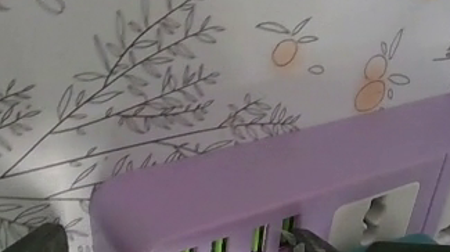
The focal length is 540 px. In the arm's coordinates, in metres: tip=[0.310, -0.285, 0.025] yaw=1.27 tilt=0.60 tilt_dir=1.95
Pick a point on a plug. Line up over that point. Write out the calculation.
Plug: at (357, 241)
Spot straight below the gripper: (176, 236)
Gap right in the picture ≈ 0.055 m
Gap up in the picture ≈ -0.011 m
Picture right, in the arm's axes = (cos(yaw), sin(yaw)) = (cos(1.27), sin(1.27)) = (0.296, 0.955)
Picture up, in the arm's axes = (-sin(yaw), cos(yaw)) = (-0.955, 0.296)
Move = gap right * picture right + gap up * picture up = 0.055 * (0.296, 0.955) + (-0.011) * (-0.955, 0.296) = (0.027, 0.049) m
Target = tip + move = (0.310, -0.285) + (0.027, 0.049) = (0.337, -0.236) m
Length of the move = sqrt(0.027^2 + 0.049^2) = 0.056 m
Already lined up (within 0.02 m)? 0.056 >= 0.02, so no
